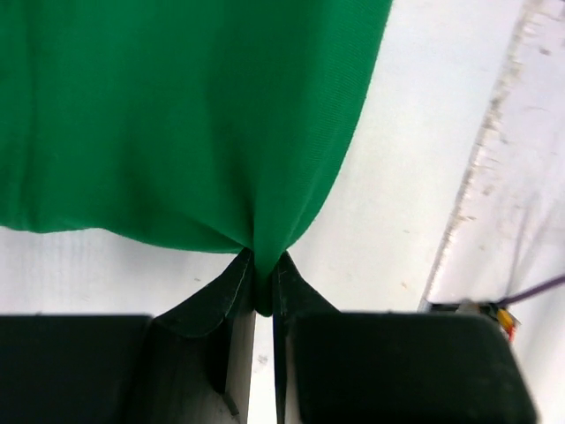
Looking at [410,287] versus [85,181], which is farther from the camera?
[410,287]

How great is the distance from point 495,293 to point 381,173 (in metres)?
0.198

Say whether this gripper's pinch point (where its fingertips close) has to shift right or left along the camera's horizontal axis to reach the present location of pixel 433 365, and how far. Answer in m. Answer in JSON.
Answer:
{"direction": "right", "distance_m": 0.020}

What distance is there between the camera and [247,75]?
0.174m

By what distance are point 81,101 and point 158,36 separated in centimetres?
4.7

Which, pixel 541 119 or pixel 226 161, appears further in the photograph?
pixel 541 119

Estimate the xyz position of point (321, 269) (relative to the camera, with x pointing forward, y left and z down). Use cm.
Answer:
(24.4, -3.0, 3.7)

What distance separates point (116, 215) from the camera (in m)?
0.176

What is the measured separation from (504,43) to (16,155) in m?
0.303

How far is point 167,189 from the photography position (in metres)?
0.179

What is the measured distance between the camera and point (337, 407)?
29mm

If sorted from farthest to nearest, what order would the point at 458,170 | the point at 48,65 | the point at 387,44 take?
the point at 458,170 → the point at 387,44 → the point at 48,65

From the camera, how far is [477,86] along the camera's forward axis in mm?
242

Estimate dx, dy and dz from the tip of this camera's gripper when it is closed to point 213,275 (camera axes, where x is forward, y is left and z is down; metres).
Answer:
(0.065, 0.035, 0.019)

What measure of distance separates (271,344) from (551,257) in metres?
0.305

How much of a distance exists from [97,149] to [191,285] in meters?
0.094

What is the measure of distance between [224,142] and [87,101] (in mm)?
65

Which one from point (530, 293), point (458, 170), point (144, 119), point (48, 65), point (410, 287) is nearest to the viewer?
point (48, 65)

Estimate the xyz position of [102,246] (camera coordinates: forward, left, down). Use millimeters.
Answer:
(184, 94, 15)

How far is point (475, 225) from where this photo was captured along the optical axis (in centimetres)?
28.8

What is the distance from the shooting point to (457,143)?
25.2 centimetres

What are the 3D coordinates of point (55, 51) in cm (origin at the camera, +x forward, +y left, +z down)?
(14.5, 9.5, -7.1)

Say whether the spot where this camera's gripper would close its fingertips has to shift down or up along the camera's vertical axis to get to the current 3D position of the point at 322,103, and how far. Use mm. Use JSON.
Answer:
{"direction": "up", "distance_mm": 55}

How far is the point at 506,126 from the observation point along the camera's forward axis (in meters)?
0.264

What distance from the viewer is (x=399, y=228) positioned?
0.258m

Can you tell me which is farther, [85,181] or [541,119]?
[541,119]

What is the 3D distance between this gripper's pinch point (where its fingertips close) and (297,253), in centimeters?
8.4
